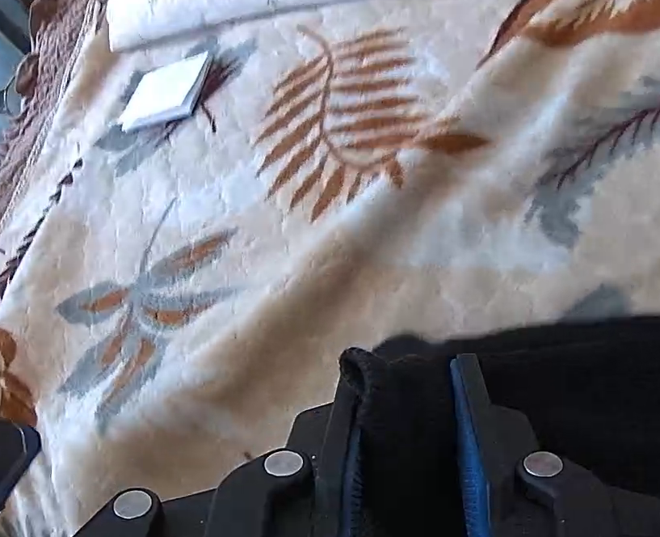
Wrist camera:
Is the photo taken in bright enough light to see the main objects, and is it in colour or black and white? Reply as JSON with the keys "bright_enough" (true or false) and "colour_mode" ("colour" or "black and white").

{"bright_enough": true, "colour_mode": "colour"}

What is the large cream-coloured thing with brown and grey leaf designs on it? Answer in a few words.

A patterned blanket or bed cover

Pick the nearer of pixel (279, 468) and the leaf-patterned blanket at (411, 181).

Pixel (279, 468) is closest.

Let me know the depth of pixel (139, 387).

Around 23.5 cm.

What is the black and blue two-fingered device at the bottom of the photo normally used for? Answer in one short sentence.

It is used for gripping and picking up objects.

